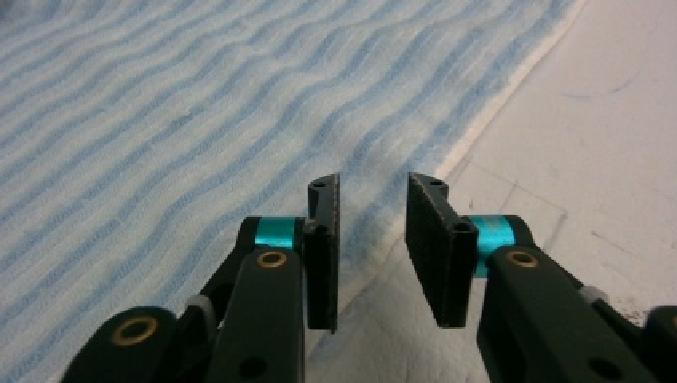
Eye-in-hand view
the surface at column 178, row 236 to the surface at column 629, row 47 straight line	23.6 centimeters
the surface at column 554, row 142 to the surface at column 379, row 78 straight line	8.3 centimeters
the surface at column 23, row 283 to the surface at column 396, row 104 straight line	15.9 centimeters
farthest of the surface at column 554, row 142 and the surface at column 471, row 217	the surface at column 554, row 142
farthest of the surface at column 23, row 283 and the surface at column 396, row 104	the surface at column 396, row 104
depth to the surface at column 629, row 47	18.0 centimeters
